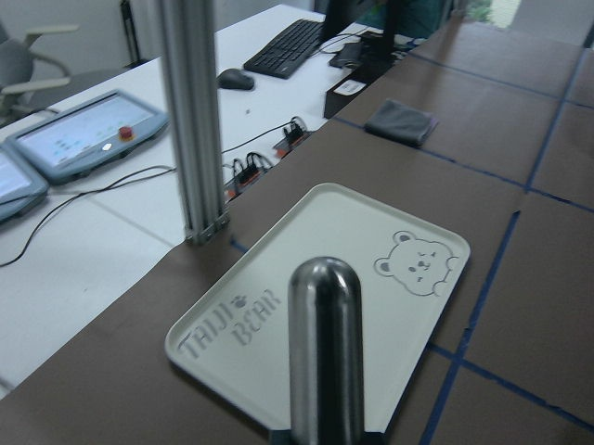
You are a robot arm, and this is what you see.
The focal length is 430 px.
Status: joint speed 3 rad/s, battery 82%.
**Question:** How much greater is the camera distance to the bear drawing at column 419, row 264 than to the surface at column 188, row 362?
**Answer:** By about 123 millimeters.

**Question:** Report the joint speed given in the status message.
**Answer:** 3 rad/s

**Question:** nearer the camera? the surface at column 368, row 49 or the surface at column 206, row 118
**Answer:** The surface at column 206, row 118, by the look of it.

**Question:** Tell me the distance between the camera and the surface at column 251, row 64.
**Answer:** It's 1289 millimeters away.

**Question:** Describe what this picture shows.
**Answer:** A pale tray printed with a bear face and lettering lies on a brown surface beneath a rounded metal cylinder, next to a white desk with electronics on it.

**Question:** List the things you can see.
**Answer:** A pale tray, a shiny metal cylinder, a metal post, a keyboard, a mouse, cables, a tablet-like device with a red button, and a dark folded cloth-like item.

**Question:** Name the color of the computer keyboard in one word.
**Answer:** Black

